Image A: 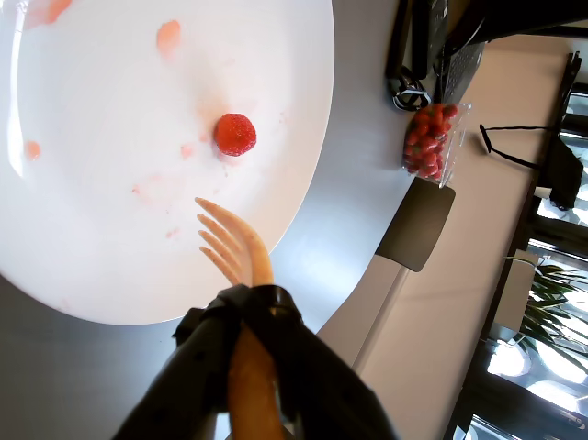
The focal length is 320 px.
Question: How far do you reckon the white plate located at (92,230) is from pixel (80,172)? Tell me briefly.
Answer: Going straight from the white plate located at (92,230) to pixel (80,172) covers 1.2 inches.

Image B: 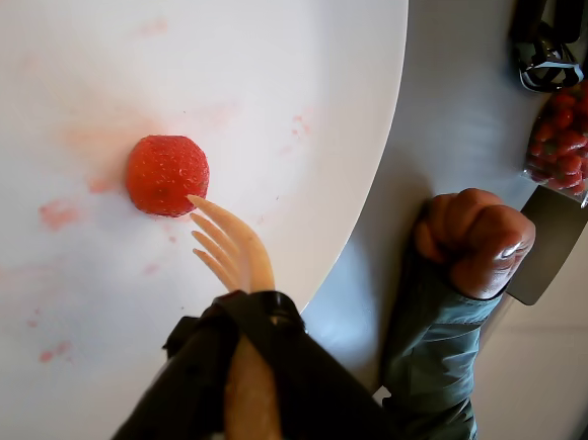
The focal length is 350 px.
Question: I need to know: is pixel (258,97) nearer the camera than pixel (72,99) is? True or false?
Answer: false

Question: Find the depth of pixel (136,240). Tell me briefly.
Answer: Pixel (136,240) is at a depth of 7.0 inches.

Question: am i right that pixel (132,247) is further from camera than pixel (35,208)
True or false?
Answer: true

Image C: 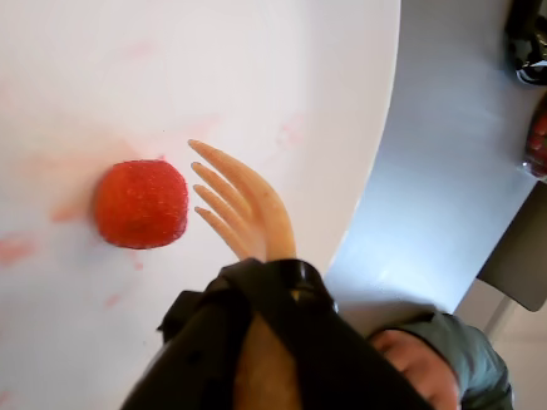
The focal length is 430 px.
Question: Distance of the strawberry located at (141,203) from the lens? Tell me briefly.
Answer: Seen from the camera, the strawberry located at (141,203) lies at a depth of 6.7 inches.

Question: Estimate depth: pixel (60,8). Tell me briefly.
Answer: The z-distance from the camera to pixel (60,8) is 5.8 inches.

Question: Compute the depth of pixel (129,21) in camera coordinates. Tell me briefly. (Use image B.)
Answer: The range from the camera to pixel (129,21) is 6.0 inches.

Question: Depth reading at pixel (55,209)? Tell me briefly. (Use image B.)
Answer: From where the picture was taken, pixel (55,209) is about 6.0 inches away.

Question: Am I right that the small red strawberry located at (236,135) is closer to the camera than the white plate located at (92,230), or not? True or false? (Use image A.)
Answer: false

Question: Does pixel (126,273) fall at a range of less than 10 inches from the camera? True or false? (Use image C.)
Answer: true

